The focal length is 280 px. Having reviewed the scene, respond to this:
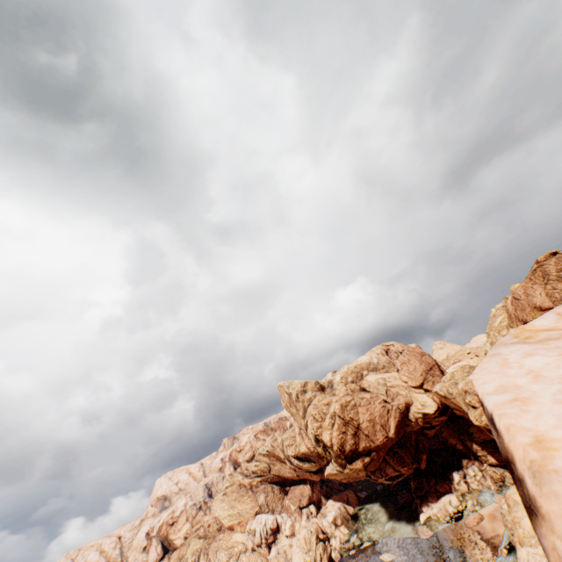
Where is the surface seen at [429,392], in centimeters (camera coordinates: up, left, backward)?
(-2938, -3906, -7375)

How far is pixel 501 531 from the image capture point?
53.5 metres

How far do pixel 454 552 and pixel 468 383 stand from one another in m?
32.1

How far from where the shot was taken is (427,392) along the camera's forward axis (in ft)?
243

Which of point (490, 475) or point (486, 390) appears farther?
point (490, 475)

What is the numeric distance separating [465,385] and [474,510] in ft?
113

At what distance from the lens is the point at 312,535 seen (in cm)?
7531

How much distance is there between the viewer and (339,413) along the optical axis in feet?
221

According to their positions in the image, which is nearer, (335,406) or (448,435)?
(335,406)

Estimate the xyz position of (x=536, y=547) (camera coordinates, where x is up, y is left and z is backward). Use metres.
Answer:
(-35.30, -33.90, -37.22)

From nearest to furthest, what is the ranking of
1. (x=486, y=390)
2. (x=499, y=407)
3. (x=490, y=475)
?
(x=499, y=407) → (x=486, y=390) → (x=490, y=475)

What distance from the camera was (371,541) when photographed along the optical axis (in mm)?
74188

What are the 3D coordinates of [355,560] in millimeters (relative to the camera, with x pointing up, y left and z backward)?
(-67930, -18022, -68250)

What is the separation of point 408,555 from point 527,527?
3277 centimetres

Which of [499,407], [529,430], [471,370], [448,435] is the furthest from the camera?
[448,435]

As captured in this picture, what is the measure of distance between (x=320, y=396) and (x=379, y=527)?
128ft

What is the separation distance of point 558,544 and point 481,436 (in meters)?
95.0

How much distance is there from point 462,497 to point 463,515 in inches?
190

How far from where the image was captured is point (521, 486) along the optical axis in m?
4.00

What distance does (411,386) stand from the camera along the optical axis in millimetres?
75312

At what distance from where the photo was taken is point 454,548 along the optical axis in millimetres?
55188

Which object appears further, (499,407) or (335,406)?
(335,406)

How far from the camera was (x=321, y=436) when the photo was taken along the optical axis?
67875 millimetres
